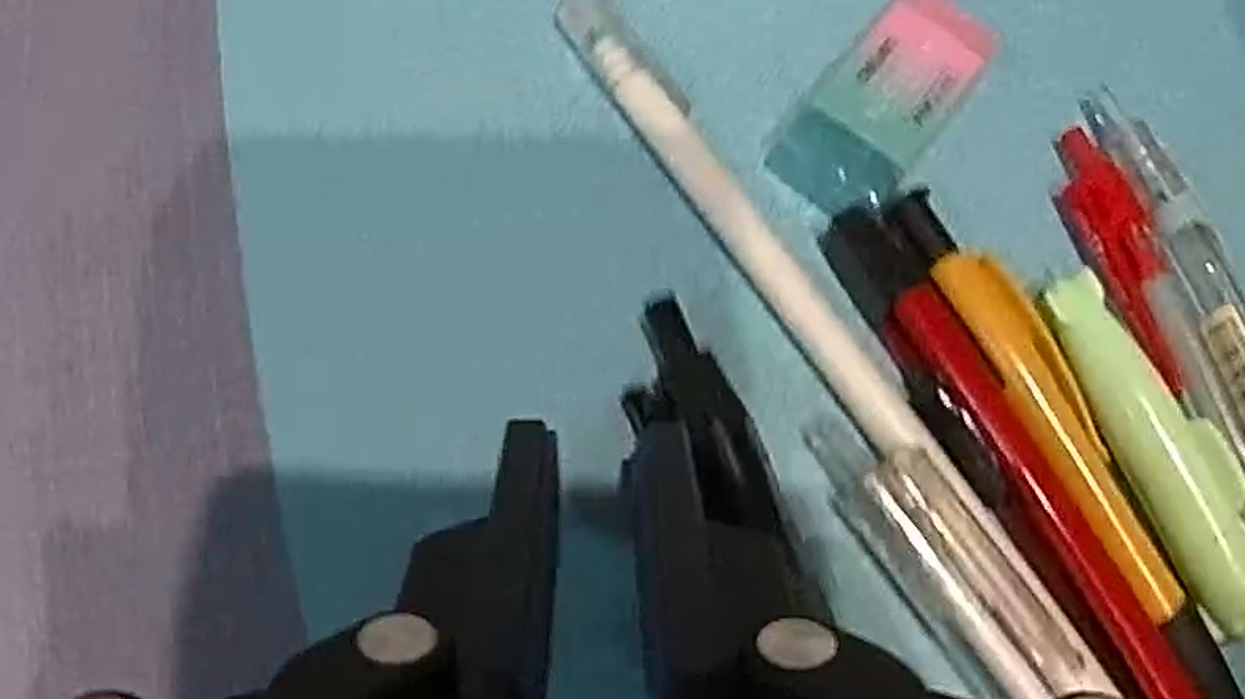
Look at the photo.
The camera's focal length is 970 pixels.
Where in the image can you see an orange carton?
I can't spot any orange carton.
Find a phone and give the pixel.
I don't see the phone anywhere in the frame.
Where in the image do you see a white pen, and how far from the camera (in inches)?
x=747, y=223, 6 inches
At which pixel can you see a black pen, and how far away, in inches?
x=699, y=396, 5 inches
